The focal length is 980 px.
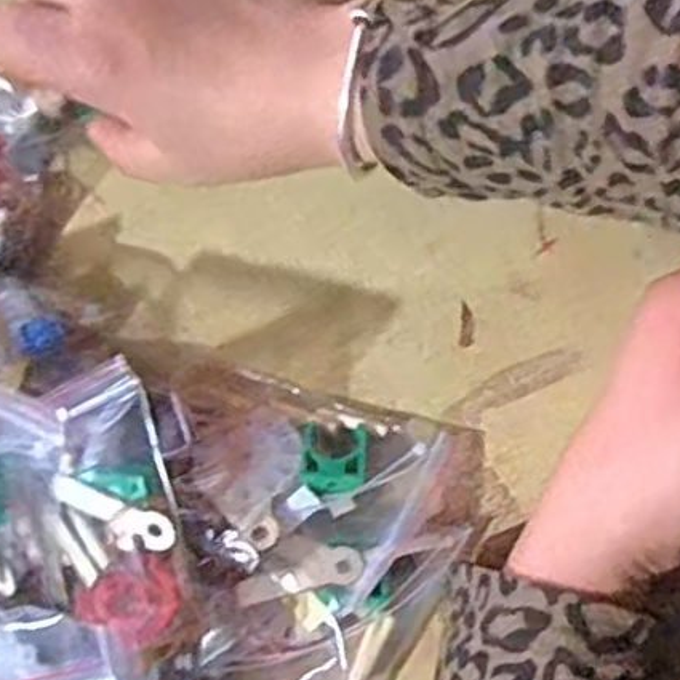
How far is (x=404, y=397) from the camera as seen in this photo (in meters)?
0.386

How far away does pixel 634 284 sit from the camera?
382mm

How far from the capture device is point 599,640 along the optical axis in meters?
0.292

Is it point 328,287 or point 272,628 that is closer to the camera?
point 272,628

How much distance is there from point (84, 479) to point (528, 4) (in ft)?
0.706

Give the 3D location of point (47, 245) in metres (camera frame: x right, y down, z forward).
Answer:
(-0.120, -0.038, 0.422)

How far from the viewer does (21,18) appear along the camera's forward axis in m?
0.369

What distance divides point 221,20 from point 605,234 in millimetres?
167

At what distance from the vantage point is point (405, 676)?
0.367 meters

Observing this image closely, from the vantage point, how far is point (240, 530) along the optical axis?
0.358 meters

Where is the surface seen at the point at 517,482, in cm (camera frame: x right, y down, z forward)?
(6.9, 5.6, 37.3)

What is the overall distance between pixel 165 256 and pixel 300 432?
0.102m

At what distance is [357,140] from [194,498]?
143mm

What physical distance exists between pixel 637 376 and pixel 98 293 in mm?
227

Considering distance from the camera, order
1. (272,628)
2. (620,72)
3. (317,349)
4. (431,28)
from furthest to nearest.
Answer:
(317,349)
(272,628)
(431,28)
(620,72)

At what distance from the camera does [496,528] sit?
369 millimetres

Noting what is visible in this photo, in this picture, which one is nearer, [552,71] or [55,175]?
[552,71]

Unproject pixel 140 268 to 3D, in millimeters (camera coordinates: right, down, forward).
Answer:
(-82, -29, 420)

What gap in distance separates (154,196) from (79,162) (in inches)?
1.35

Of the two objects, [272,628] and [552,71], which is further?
[272,628]

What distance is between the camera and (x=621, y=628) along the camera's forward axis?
11.59 inches

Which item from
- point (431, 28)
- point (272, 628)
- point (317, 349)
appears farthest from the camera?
point (317, 349)

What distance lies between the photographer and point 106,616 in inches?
13.36
